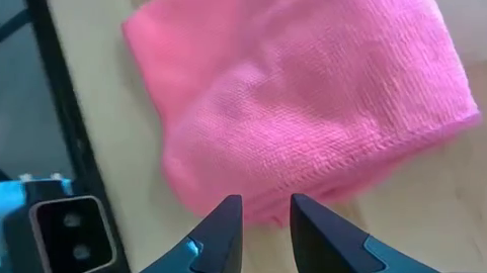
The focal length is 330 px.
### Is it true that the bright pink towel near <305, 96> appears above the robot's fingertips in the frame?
yes

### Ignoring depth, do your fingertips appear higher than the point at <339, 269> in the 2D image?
yes

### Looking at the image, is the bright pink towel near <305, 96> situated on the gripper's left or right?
right

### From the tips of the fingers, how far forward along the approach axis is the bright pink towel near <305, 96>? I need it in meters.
0.046 meters

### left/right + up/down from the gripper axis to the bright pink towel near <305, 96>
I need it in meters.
right by 0.016 meters, then up by 0.029 meters

